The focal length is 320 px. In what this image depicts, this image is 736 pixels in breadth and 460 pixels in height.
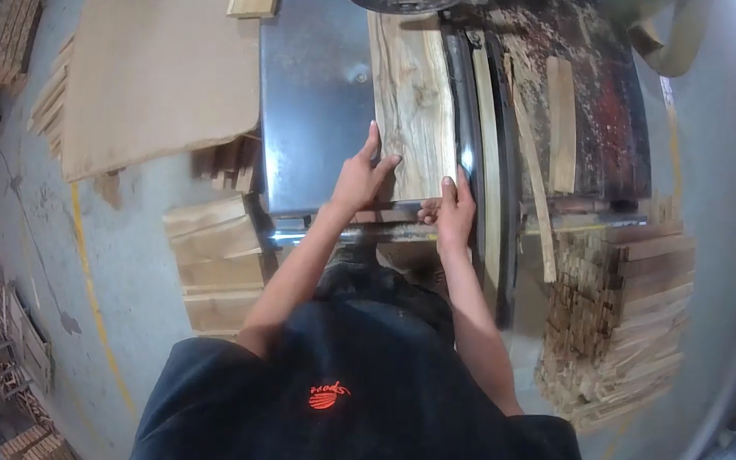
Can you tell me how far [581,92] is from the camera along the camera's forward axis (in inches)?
19.86

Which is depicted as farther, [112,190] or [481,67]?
[112,190]

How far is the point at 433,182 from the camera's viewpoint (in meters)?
0.551

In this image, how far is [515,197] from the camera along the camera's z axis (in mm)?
520

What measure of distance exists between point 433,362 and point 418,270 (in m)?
1.086

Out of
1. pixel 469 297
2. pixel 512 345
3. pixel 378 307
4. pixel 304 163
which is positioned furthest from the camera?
pixel 512 345

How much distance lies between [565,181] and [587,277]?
2.217 feet

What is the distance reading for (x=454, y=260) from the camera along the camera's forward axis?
0.481 meters

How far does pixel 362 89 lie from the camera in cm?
55.3

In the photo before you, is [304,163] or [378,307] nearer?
[378,307]

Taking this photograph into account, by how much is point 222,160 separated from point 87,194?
3.872 feet

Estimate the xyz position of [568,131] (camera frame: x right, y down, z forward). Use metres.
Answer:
(0.395, -0.187, 0.501)

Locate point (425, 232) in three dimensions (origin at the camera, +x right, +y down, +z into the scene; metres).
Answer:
(0.116, 0.006, 0.623)

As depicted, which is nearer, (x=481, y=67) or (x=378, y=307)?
(x=378, y=307)

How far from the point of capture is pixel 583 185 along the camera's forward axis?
0.541 metres

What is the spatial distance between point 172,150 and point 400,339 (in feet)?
2.065

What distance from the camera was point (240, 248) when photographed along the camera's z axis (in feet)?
4.165

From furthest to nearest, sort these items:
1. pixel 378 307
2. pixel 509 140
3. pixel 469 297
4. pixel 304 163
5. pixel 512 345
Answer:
pixel 512 345
pixel 304 163
pixel 509 140
pixel 469 297
pixel 378 307

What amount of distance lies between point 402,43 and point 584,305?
42.64 inches

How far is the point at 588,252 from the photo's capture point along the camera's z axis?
3.159 ft

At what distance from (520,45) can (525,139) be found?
19.7 centimetres

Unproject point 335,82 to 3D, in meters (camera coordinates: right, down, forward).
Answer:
(-0.059, -0.283, 0.553)

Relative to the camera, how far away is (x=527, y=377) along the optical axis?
4.406 feet
